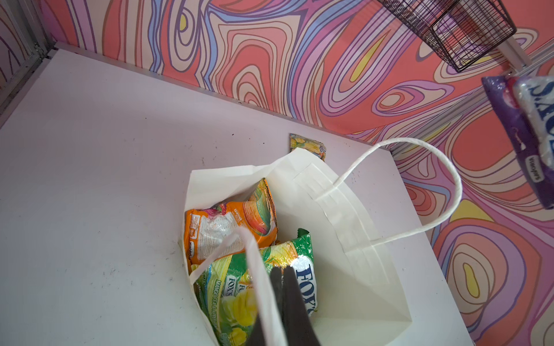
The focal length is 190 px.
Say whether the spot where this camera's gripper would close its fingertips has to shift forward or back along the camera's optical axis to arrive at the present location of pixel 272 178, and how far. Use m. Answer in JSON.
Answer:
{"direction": "forward", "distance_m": 0.162}

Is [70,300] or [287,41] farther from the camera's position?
[287,41]

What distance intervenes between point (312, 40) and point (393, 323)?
556 mm

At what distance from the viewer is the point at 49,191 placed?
304 mm

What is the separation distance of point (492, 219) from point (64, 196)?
107.9cm

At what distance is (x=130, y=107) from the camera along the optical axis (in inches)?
16.71

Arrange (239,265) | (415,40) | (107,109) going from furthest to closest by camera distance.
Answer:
(415,40) → (107,109) → (239,265)

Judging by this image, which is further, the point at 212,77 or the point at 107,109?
the point at 212,77

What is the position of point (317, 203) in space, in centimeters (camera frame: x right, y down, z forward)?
(4.7, 3.8, 23.7)

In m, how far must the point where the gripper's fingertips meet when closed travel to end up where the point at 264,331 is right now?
0.03

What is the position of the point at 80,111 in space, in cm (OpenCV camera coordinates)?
(-38.6, -10.7, 37.5)

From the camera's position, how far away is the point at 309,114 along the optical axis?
0.71 meters

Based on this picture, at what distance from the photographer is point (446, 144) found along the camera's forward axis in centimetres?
76.4

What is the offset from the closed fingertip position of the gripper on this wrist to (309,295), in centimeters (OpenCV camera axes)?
(3.9, 9.7, 14.8)

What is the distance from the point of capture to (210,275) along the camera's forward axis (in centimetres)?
21.9

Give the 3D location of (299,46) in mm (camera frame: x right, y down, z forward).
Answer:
(54, -306, 512)

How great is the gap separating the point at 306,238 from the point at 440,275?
0.70 meters

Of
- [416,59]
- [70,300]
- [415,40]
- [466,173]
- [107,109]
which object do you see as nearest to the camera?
[70,300]

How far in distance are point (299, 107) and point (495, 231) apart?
28.55 inches

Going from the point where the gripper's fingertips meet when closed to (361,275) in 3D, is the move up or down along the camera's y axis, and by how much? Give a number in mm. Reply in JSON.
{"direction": "down", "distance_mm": 61}

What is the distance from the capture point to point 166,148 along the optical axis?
1.380 feet

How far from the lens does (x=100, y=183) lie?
0.34 m

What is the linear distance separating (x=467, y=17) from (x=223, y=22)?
573 millimetres

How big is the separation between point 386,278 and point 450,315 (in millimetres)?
640

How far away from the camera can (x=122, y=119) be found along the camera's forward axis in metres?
0.41

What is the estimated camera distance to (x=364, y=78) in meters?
0.61

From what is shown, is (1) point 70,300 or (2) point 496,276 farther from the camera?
(2) point 496,276
